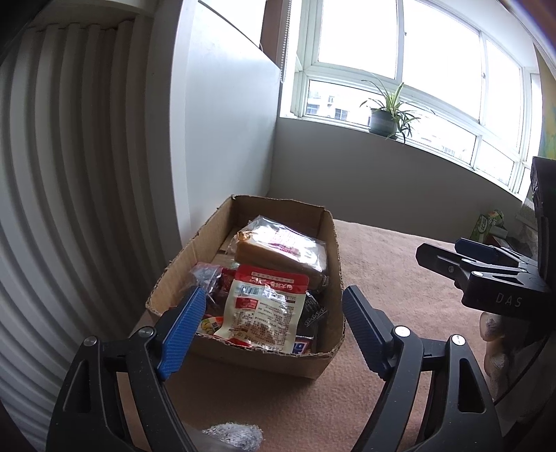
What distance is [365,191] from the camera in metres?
0.835

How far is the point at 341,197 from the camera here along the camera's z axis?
0.870 metres

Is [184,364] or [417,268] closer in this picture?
[184,364]

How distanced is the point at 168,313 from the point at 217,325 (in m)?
0.109

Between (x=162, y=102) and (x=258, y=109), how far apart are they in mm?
413

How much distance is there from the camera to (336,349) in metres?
0.140

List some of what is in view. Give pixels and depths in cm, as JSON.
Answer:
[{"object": "red-and-white snack pouch", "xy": [266, 309], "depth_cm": 18.7}, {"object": "dark wrapper", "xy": [313, 309], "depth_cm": 20.2}, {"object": "wrapped bread slice", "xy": [281, 250], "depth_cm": 23.7}, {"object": "cardboard box", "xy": [334, 264], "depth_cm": 24.0}]

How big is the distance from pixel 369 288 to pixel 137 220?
1.202 ft

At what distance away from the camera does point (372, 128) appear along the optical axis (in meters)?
0.809

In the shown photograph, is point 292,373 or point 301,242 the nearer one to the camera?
point 292,373

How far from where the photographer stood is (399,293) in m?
0.274

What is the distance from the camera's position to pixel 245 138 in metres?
0.493

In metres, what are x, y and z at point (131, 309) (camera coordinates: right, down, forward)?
(-0.292, 0.162, 0.345)

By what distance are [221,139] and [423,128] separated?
1667 mm

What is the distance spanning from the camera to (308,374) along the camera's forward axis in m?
0.152

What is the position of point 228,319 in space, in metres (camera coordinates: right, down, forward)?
(-0.042, 0.082, 0.184)

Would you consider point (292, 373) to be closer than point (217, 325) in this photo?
Yes

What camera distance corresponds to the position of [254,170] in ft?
2.067
